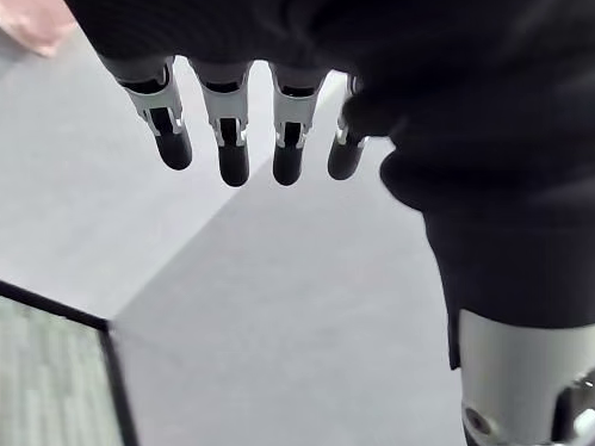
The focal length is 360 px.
- What is the true 3D distance from point x=245, y=377 to point x=240, y=75 in cm? Answer in a sentence.
- My estimate is 83.9cm.
- Quick one: depth of point x=224, y=397 in cm? Answer in a sentence.
- That's 86.5cm.
- Point x=522, y=236 vs point x=90, y=426, which is nearer the lens? Answer in a sentence.
- Point x=522, y=236 is nearer the lens.
- Could you figure out which of point x=240, y=75 and point x=379, y=285 is farther away? Answer in a sentence.
- Point x=379, y=285 is further away.
- Estimate how far from the lens point x=245, y=377 is. In cm, please. Tell me briefly.
- 86.4cm from the camera.
- Can you measure point x=522, y=236 to point x=224, y=397 in cm? Tell me briefly.
- approx 93.4cm
